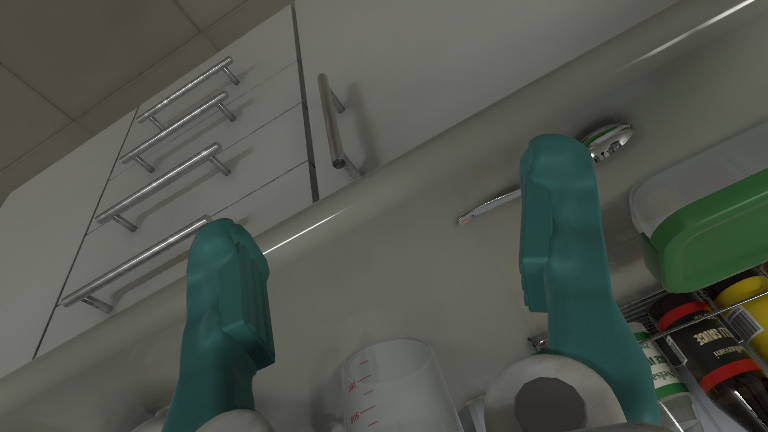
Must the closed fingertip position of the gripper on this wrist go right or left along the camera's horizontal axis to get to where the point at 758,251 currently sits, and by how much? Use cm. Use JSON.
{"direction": "right", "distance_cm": 29.2}

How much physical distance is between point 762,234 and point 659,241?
3.33 inches

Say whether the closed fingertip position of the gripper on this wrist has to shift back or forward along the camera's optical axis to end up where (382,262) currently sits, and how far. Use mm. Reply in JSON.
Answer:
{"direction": "forward", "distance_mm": 248}

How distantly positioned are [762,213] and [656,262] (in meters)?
0.074

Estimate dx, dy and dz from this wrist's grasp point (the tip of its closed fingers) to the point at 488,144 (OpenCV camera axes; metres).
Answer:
(0.073, -0.048, 0.188)

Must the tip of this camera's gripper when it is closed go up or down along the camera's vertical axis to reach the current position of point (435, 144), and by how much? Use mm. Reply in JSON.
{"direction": "up", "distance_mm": 50}

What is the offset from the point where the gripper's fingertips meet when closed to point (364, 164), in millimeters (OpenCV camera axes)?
(-19, -49, 317)

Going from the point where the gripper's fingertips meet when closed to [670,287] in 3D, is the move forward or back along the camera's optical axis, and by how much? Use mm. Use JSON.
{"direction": "forward", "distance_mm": 230}

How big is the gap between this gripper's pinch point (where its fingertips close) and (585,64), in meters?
0.241

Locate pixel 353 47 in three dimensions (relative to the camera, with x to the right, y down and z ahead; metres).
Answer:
(-0.042, -0.232, 0.614)

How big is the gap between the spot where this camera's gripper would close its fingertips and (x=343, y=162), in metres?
0.276

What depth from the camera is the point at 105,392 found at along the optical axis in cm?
42.4

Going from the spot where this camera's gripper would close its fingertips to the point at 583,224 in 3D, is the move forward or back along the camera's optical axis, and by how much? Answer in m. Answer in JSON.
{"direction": "back", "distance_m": 0.034}

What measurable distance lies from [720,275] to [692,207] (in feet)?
0.290

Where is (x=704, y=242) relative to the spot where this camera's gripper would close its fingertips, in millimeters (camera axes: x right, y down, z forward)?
(234, 21, 202)

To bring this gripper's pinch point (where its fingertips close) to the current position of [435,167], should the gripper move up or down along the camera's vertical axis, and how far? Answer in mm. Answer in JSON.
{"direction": "up", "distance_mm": 33}

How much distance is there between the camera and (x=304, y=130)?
54.1 centimetres

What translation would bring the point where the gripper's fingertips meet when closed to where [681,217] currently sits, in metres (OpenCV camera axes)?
(0.207, 0.003, 0.187)

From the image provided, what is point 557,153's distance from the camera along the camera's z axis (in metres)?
0.100

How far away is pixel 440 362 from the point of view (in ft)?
1.671
